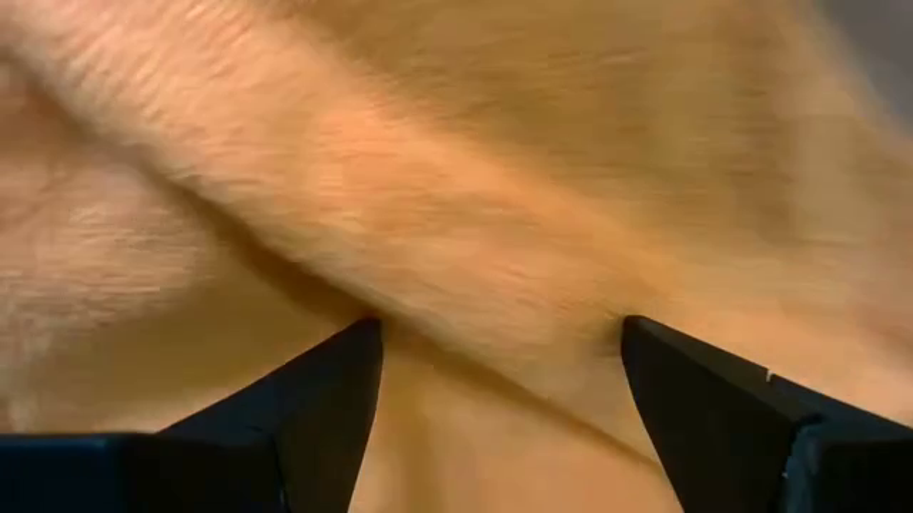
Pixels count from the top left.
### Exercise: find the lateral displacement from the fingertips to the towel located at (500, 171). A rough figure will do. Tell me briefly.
Something like 3 mm to the left.

